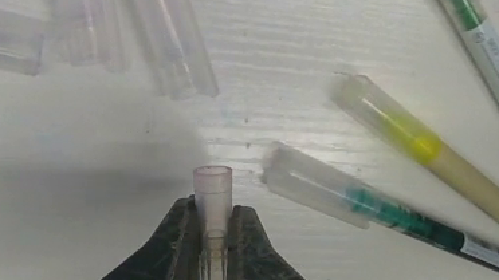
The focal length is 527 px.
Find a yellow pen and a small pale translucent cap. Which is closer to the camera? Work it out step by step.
Yellow pen: pixel (443, 162), depth ≈ 18.3 cm
Small pale translucent cap: pixel (212, 186), depth ≈ 14.8 cm
Compare the depths: 14.8 < 18.3
Closer: small pale translucent cap
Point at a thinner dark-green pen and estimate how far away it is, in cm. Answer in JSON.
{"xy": [423, 228], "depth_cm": 19.0}
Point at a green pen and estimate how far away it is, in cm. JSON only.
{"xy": [476, 42], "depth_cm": 17.3}
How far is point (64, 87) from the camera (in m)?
0.145
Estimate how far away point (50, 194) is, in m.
0.154
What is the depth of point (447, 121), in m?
0.186
